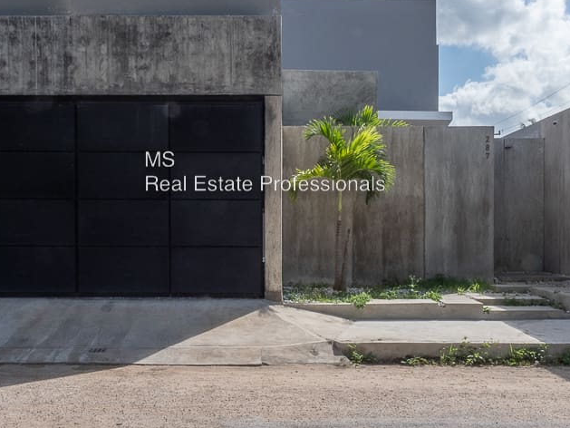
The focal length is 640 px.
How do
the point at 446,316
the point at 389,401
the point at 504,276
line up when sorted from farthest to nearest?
the point at 504,276 > the point at 446,316 > the point at 389,401

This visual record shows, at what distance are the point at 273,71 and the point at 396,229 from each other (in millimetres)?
3844

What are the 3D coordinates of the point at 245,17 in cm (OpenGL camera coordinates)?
(-61, 299, -950)

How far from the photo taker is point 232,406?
5811 mm

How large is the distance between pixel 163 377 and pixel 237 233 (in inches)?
128

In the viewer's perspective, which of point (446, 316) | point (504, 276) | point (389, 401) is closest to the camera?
point (389, 401)

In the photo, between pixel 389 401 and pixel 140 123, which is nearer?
pixel 389 401

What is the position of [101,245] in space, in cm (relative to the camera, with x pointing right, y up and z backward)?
(-281, -47, -968)

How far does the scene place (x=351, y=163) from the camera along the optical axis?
10100mm

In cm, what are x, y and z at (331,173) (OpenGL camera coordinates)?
(74, 66, -1024)

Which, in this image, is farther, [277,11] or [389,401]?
[277,11]

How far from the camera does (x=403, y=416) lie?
5574 millimetres

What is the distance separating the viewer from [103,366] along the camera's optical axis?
24.3 feet

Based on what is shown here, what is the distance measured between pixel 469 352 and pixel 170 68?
18.9 feet

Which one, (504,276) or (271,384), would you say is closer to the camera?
(271,384)

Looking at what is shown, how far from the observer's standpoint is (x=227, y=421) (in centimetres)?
539

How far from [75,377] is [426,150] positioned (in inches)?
288

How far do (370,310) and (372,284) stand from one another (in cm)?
212

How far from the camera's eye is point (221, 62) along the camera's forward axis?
9.52 m

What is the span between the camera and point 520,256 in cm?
1327

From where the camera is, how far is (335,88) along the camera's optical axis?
600 inches

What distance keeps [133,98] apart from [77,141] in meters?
1.09

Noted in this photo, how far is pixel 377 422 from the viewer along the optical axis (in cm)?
541
